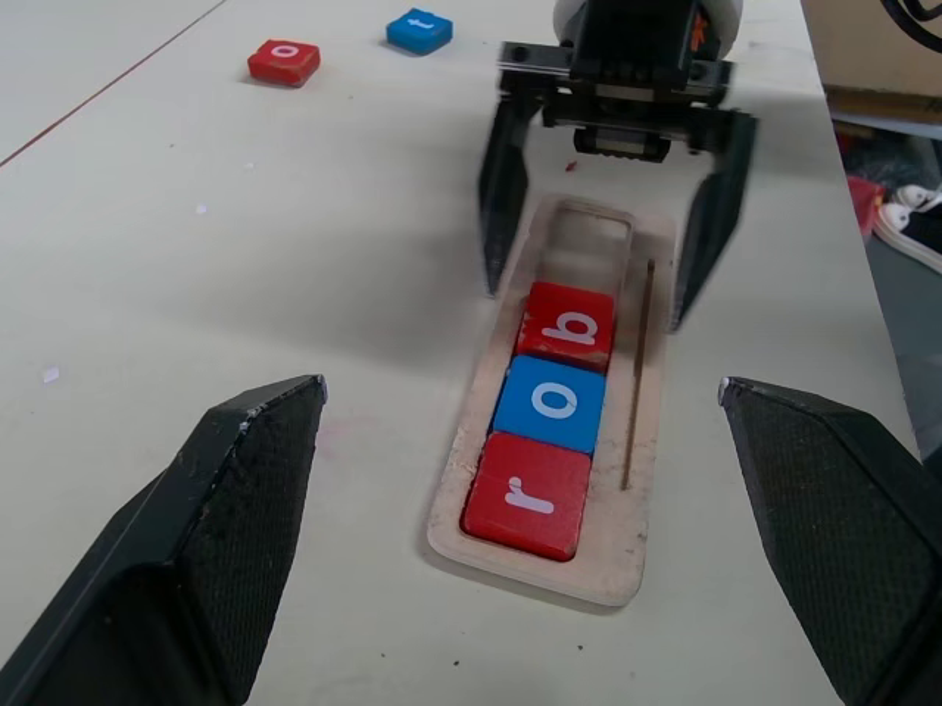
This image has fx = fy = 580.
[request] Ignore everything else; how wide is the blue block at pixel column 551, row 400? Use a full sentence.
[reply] To grasp the blue block at pixel column 551, row 400, the gripper must open about 0.030 m.
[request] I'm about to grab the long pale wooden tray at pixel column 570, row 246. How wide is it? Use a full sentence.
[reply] A gripper closing on the long pale wooden tray at pixel column 570, row 246 needs an opening of about 0.061 m.
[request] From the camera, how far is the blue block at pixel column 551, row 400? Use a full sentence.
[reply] From where the picture was taken, the blue block at pixel column 551, row 400 is about 0.181 m away.
